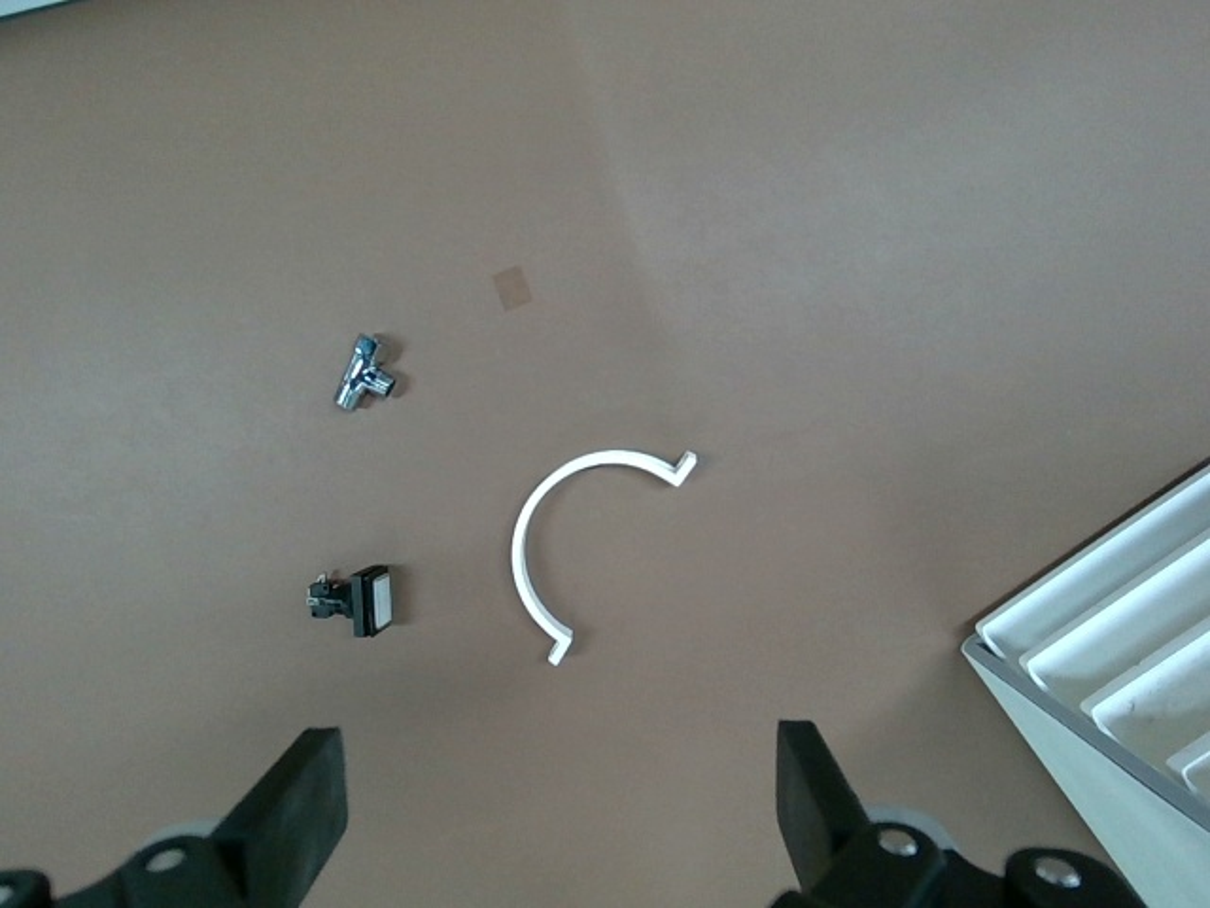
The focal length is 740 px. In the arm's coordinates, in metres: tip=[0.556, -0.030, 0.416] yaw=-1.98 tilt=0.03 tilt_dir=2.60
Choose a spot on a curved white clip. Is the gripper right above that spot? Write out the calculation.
Curved white clip: pixel (607, 458)
Going straight down, the gripper lands at: (600, 480)
Error right in the picture ≈ 0.006 m
Error up in the picture ≈ 0.018 m
Picture right, in the arm's axes = (cos(yaw), sin(yaw)) = (cos(-1.98), sin(-1.98)) = (-0.398, -0.917)
Picture up, in the arm's axes = (-sin(yaw), cos(yaw)) = (0.917, -0.398)
Move = error right × picture right + error up × picture up = 0.006 × (-0.398, -0.917) + 0.018 × (0.917, -0.398) = (0.014, -0.013) m
Goal = tip + move = (0.556, -0.030) + (0.014, -0.013) = (0.570, -0.043) m
Length of the move = √(0.014² + (-0.013)²) = 0.019 m
Lined up (within 0.02 m)? 0.019 < 0.02, so yes
